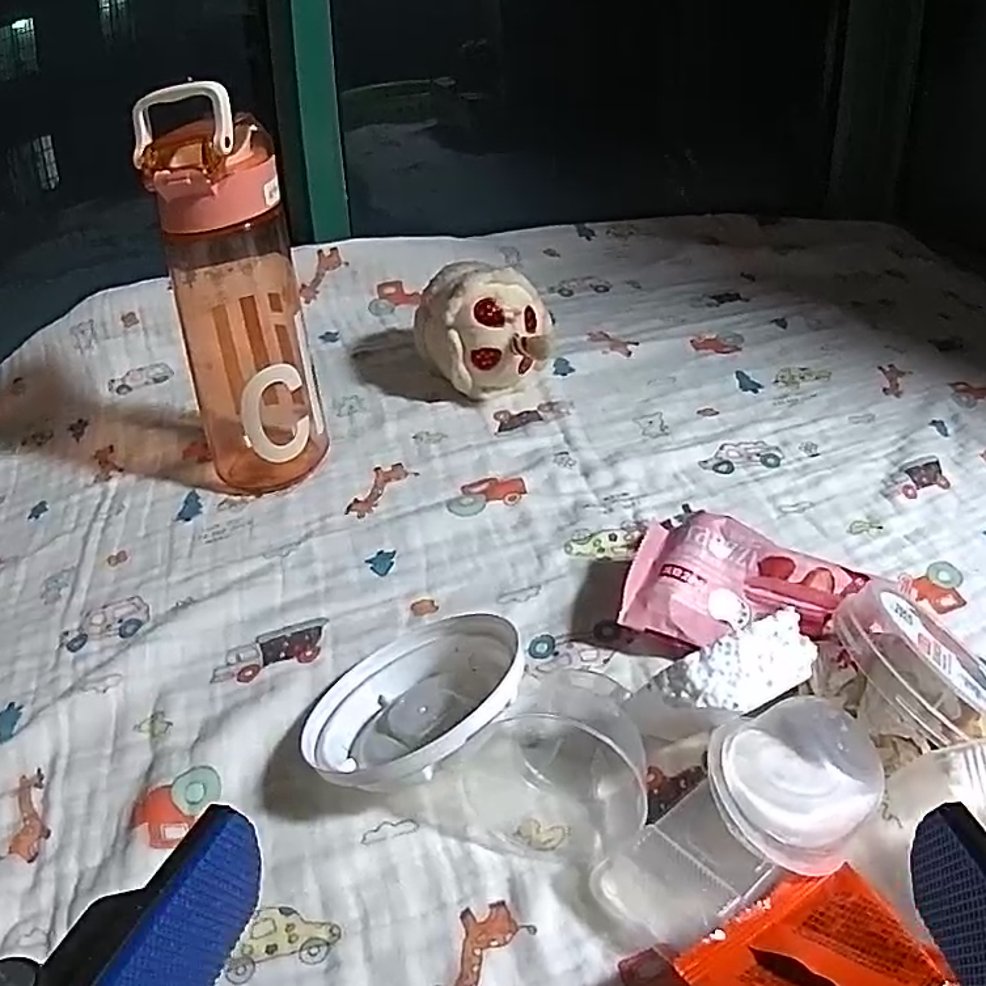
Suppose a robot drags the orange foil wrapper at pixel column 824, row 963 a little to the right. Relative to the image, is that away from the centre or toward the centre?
Away from the centre.
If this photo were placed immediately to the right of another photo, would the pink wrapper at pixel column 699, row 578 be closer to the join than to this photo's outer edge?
No.
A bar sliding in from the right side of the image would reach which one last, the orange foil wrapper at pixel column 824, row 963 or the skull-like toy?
The skull-like toy.
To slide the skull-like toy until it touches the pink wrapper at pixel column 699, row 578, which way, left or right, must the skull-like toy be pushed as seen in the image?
Right.
